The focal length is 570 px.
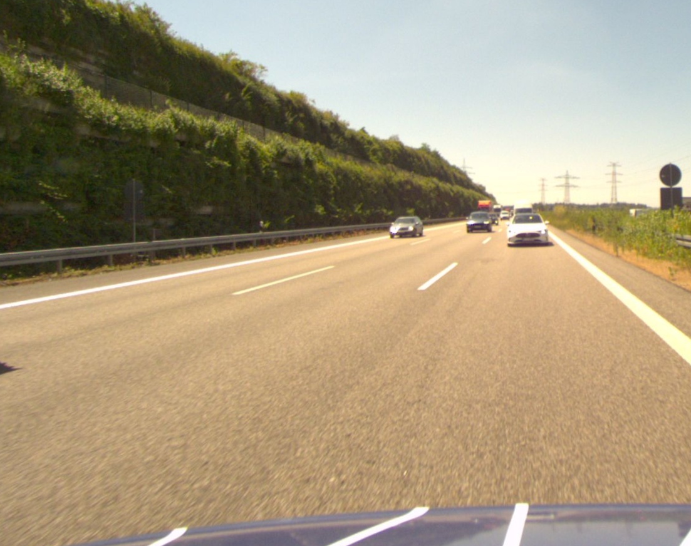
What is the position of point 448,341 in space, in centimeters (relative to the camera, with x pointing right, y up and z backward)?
(137, -90, -745)

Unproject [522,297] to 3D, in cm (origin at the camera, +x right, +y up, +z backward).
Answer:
(332, -51, -1035)

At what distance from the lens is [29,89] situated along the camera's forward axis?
2316 centimetres

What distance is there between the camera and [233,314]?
36.2ft

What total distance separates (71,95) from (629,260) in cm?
2100

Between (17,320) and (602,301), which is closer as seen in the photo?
(602,301)

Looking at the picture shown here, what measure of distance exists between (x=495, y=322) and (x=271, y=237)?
79.1ft

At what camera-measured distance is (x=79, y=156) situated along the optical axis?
25189mm

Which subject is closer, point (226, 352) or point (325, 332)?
point (226, 352)

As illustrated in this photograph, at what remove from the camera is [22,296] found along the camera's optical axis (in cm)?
1602

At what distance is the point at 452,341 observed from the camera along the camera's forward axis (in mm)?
7408

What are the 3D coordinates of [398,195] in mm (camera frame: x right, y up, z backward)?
(7321, 9945, -74617)

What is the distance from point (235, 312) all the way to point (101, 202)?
15907 mm

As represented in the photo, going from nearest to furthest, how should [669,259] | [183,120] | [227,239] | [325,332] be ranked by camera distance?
[325,332] → [669,259] → [227,239] → [183,120]

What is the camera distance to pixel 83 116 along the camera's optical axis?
1002 inches

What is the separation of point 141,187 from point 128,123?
17.8ft

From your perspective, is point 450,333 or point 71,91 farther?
point 71,91

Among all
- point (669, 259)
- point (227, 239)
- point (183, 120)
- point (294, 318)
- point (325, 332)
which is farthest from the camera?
point (183, 120)

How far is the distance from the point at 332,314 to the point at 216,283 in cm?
660

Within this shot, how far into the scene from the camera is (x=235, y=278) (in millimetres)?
17221

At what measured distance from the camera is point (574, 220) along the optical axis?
144ft

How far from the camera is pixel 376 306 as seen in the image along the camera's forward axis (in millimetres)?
10706

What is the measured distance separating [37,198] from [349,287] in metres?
13.6
